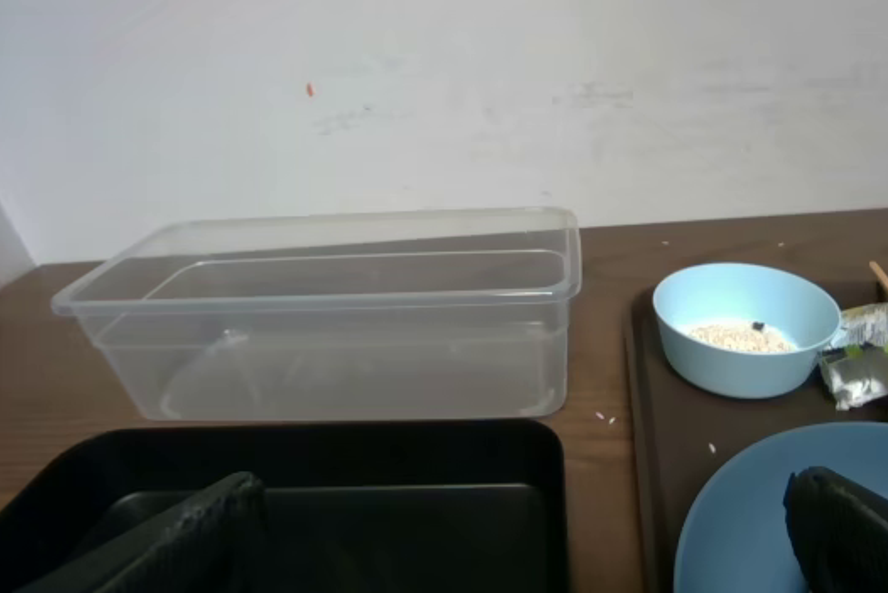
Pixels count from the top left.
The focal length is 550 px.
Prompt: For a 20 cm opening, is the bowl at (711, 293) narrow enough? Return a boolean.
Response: true

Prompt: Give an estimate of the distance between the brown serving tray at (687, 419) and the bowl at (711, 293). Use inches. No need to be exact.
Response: That's roughly 5 in.

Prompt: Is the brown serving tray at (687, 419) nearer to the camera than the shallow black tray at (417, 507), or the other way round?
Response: The shallow black tray is closer.

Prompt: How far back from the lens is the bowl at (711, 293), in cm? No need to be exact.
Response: 42 cm.

